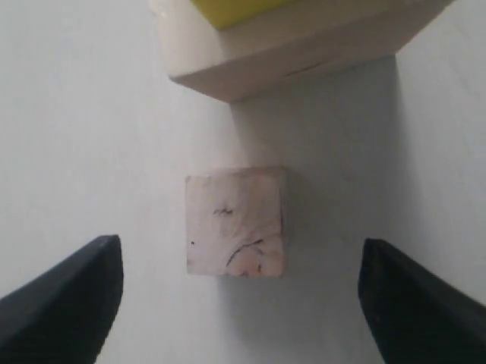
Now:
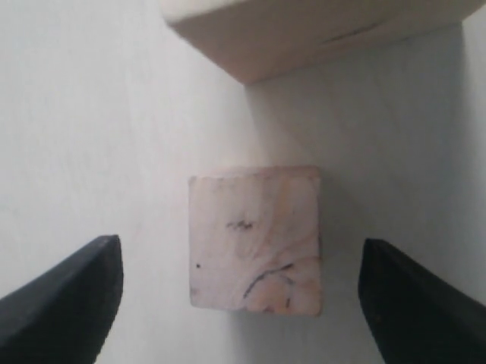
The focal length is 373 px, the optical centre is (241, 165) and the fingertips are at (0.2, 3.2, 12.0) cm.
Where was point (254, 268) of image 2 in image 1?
[233, 243]
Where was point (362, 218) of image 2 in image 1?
[322, 205]
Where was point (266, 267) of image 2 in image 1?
[242, 242]
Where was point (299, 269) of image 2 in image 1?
[267, 243]
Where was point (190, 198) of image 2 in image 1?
[186, 192]
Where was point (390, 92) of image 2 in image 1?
[341, 109]
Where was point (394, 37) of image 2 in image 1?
[342, 67]
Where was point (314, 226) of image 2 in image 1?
[277, 211]
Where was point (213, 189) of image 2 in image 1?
[204, 185]
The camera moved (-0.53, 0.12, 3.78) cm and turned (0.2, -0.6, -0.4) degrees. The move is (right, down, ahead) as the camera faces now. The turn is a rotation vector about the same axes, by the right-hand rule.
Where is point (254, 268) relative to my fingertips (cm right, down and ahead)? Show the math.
Same point in image 1: (233, 243)
Lens distortion: small
Without the rotation = (233, 243) rotated by (-0.2, 0.6, 0.4) degrees = (236, 244)
Shift in y = 244 − 268 = -24 px
Pixels from centre = 244 − 165 = 79 px
Depth = (focal length × move down − pixels from centre × move ahead) / shift = (373 × 0.12 − 79 × 3.78) / (-24) = (44.76 − 298.62) / (-24) = -253.86 / (-24) = 10.6 cm
Right of the camera = (x − centre x) × depth / focal length = (254 − 241) × 10.6 / 373 = 0.4 cm
Down from the camera = (y − centre y) × depth / focal length = (268 − 165) × 10.6 / 373 = 2.9 cm
From the fingertips = (right, down, depth) − fingertips = (0.4, 2.9, 10.6) − (0.2, 3.2, 12.0) = (0.2, -0.3, -1.4) cm
Between the fingers? yes
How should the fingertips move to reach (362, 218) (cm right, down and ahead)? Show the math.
Same point in image 1: (322, 205)
Lens distortion: small
Without the rotation = (322, 205) rotated by (-0.2, 0.6, 0.4) degrees = (326, 207)
Shift in x = 326 − 362 = -36 px
Pixels from centre = 326 − 241 = 85 px
Depth = (focal length × move right − pixels from centre × move ahead) / shift = (373 × (-0.53) − 85 × 3.78) / (-36) = (-197.69 − 321.3) / (-36) = -518.99 / (-36) = 14.4 cm
Right of the camera = (x − centre x) × depth / focal length = (362 − 241) × 14.4 / 373 = 4.7 cm
Down from the camera = (y − centre y) × depth / focal length = (218 − 165) × 14.4 / 373 = 2.0 cm
From the fingertips = (right, down, depth) − fingertips = (4.7, 2.0, 14.4) − (0.2, 3.2, 12.0) = (4.5, -1.2, 2.4) cm
Between the fingers? no
